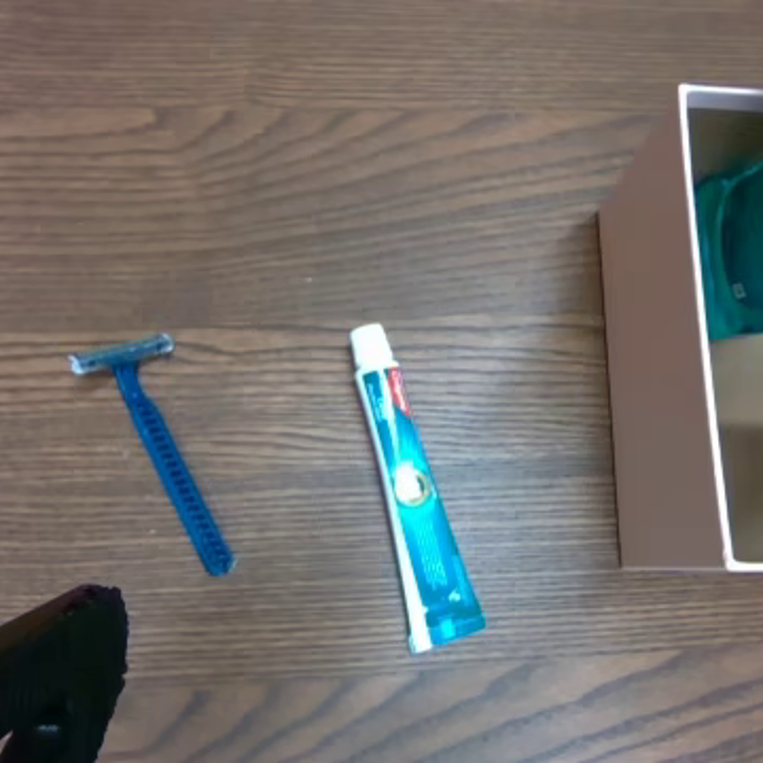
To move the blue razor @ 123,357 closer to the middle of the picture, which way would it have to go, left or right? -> Right
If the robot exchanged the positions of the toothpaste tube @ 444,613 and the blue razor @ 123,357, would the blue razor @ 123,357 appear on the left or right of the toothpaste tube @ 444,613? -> Right
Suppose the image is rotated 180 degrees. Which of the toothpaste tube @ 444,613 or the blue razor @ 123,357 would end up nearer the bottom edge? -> The blue razor
